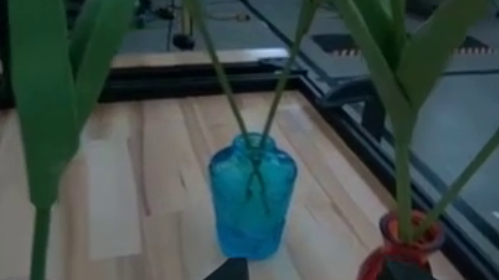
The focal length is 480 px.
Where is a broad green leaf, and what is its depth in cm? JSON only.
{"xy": [41, 74], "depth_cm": 12.7}
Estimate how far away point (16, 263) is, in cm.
37.1
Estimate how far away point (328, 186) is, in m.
0.49
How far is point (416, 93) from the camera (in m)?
0.18
